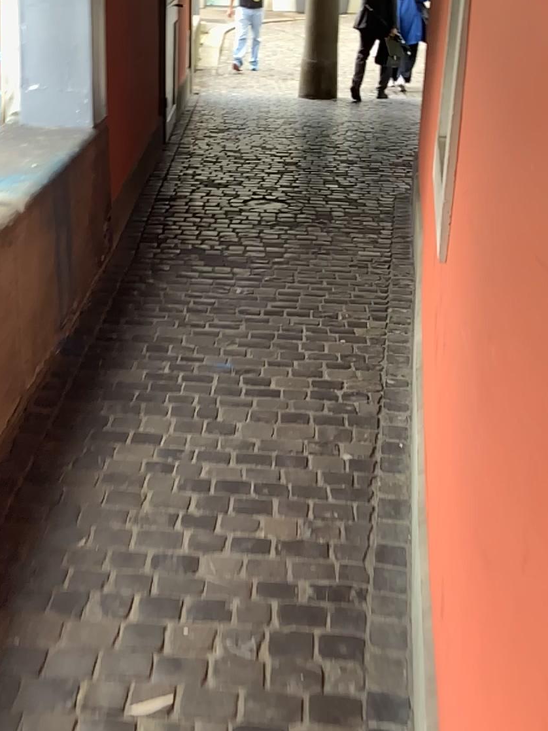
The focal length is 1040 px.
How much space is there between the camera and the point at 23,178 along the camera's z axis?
339 centimetres

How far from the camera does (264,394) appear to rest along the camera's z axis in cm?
342

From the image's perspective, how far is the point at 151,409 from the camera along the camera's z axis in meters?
3.28

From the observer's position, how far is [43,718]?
6.43 ft

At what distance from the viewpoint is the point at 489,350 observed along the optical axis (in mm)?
1298

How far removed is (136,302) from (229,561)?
1.99 metres

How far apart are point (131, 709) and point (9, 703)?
0.75 feet

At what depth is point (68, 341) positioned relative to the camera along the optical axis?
3.79 metres

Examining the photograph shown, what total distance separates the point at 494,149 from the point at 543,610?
585 millimetres

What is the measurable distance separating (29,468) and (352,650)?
3.65ft

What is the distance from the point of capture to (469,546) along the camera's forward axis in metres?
1.47

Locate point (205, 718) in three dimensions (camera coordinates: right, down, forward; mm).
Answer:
(-126, 643, 1983)

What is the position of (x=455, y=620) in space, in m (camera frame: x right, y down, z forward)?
(0.27, 0.37, 1.58)

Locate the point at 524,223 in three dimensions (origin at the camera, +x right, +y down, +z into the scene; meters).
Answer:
(0.27, -0.15, 1.12)

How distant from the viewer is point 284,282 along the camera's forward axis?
453 centimetres

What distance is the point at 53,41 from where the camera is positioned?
4.23 m
